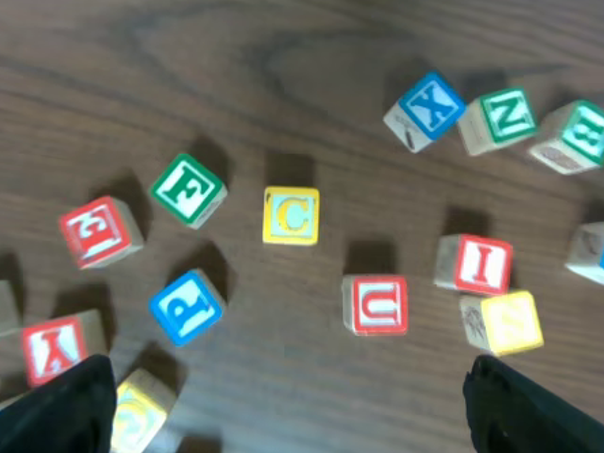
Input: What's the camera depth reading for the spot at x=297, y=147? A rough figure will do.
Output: 28 cm
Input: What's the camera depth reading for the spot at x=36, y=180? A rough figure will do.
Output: 26 cm
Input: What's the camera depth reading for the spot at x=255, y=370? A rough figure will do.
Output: 26 cm
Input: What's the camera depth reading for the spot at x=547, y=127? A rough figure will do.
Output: 28 cm
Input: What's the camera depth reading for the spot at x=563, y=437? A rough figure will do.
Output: 6 cm
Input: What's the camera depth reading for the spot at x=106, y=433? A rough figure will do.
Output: 9 cm
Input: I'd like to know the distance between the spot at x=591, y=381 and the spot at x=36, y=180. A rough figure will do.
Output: 37 cm
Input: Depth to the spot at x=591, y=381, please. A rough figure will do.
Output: 28 cm
